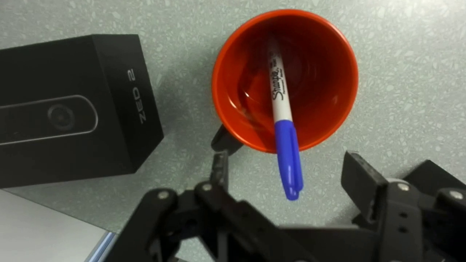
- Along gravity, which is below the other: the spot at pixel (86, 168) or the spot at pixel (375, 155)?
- the spot at pixel (375, 155)
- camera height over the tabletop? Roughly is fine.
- 0.25 meters
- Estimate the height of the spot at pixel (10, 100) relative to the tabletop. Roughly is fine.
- 0.08 meters
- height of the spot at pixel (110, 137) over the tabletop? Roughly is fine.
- 0.08 meters
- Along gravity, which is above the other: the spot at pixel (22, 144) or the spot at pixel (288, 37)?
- the spot at pixel (22, 144)
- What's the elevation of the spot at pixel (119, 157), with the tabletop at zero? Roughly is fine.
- 0.08 meters
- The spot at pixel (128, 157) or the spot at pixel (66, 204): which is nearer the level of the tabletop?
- the spot at pixel (66, 204)
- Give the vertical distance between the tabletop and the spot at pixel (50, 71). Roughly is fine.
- 0.08 meters
